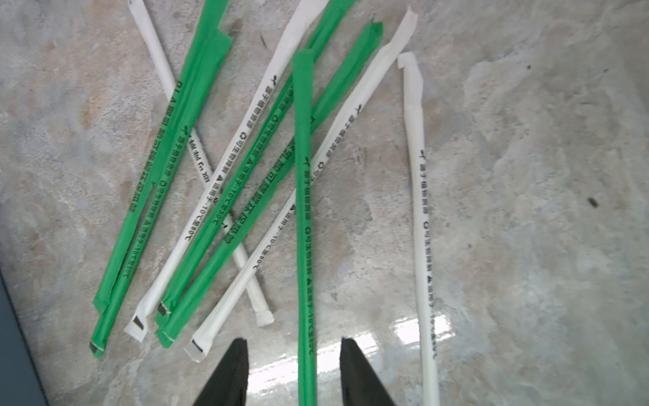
**What distance is the point at (x=241, y=399) from the camera at (mm)? Number only.**
80

**hey which is further back, the green straw @ (x=303, y=194) or the point at (x=248, y=399)**
point at (x=248, y=399)

**How far is the point at (x=447, y=23) from me, looking through this camera (mm)? Number only.**
156

**Need depth of the point at (x=250, y=149) from the camera. Use mm. Number only.**
164

